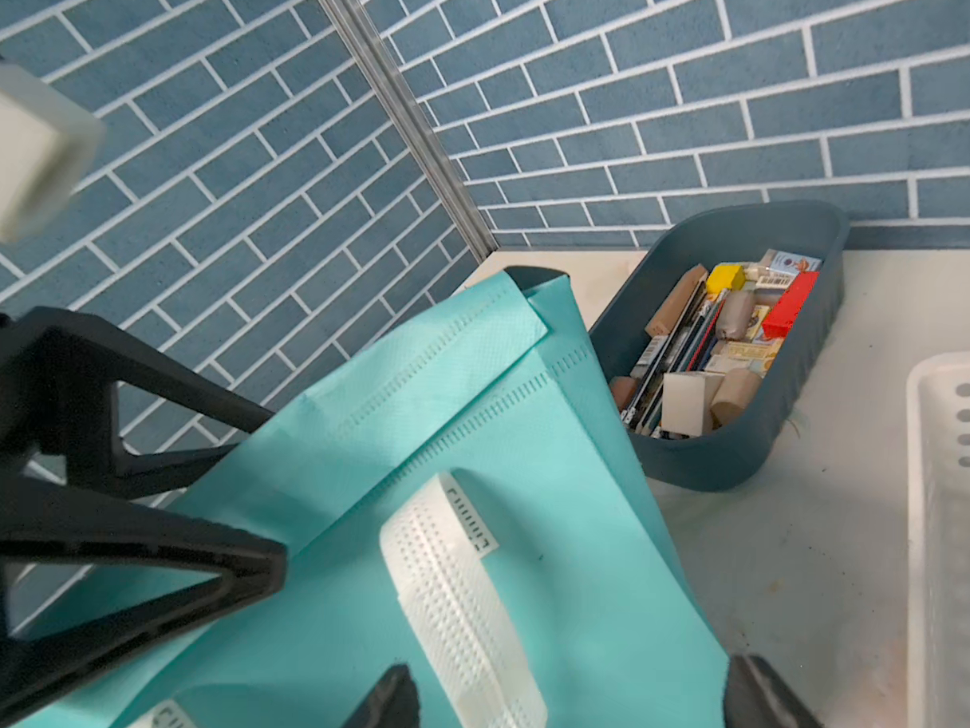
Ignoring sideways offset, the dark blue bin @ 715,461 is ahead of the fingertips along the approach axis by 21.8 centimetres.
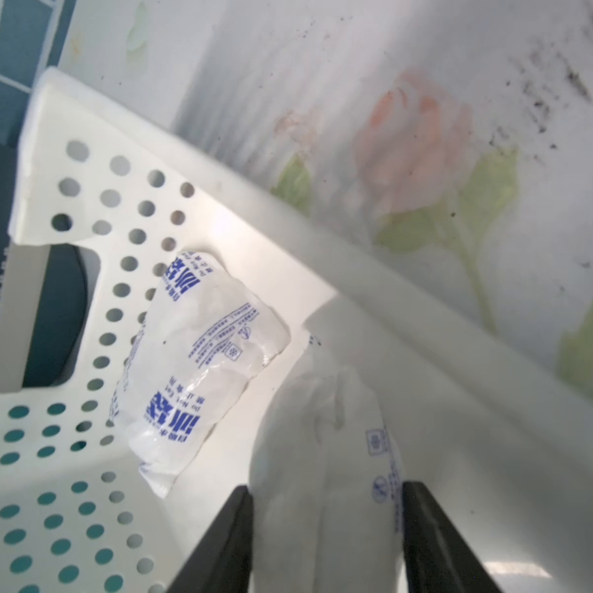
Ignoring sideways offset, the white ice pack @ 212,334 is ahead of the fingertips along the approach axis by 6.9 centimetres.
